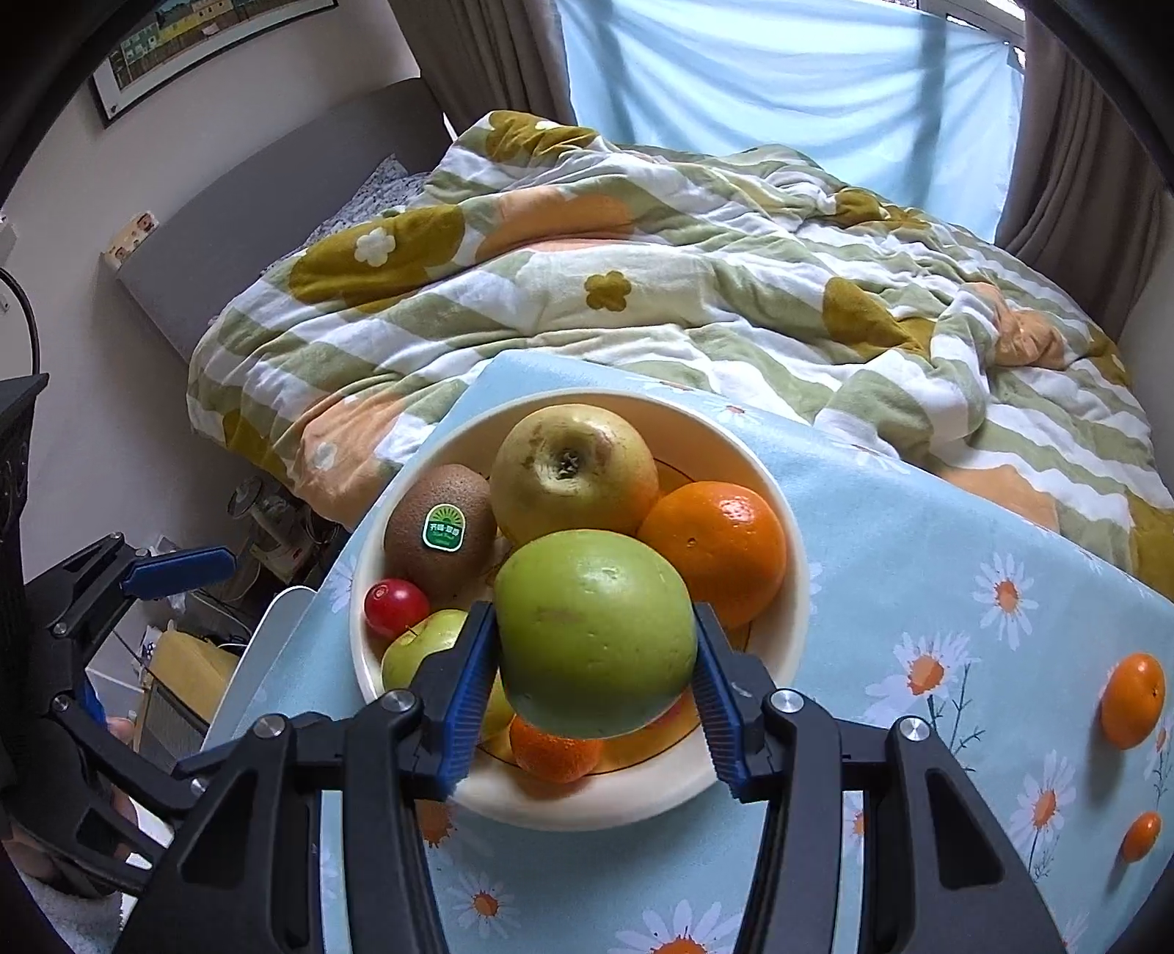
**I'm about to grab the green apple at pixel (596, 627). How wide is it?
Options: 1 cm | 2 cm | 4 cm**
4 cm

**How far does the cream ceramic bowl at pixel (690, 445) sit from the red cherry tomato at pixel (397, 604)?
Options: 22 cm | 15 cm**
15 cm

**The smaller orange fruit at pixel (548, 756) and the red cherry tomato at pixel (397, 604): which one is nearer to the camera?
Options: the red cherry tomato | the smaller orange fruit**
the smaller orange fruit

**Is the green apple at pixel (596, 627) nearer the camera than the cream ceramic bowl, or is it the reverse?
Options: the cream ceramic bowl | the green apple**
the green apple

